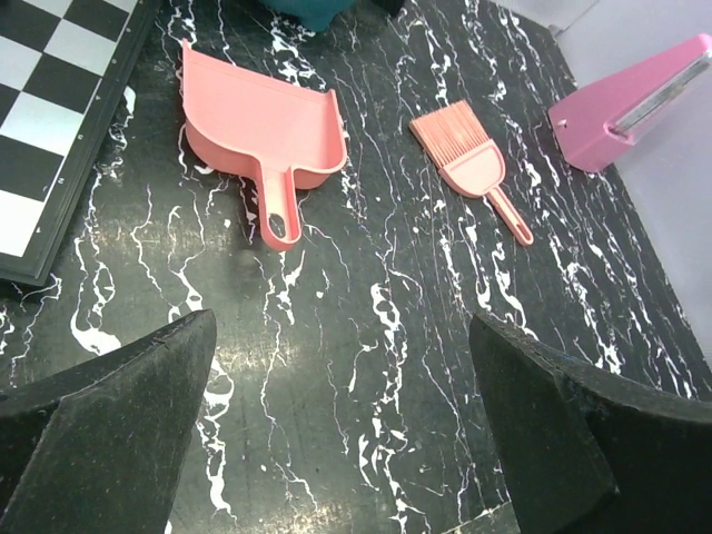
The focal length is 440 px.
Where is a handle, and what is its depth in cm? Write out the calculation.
Position in the image: (495, 195)
Endpoints: (491, 189), (530, 244)
Apparent size = √((530 - 491)² + (244 - 189)²) = 67 px
Actual size ≈ 8.0 cm
Depth = focal length × actual size / apparent size = 440 × 8.0 / 67 = 52.5 cm
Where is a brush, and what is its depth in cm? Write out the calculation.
Position in the image: (451, 134)
Endpoints: (437, 111), (523, 245)
Apparent size = √((523 - 437)² + (245 - 111)²) = 159 px
Actual size ≈ 18.9 cm
Depth = focal length × actual size / apparent size = 440 × 18.9 / 159 = 52.3 cm
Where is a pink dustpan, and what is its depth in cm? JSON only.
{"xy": [268, 130], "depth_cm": 38.2}
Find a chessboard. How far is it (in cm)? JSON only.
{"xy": [68, 50], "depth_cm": 29.6}
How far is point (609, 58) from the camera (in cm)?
78.3
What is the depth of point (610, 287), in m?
0.58
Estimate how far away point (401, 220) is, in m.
0.43
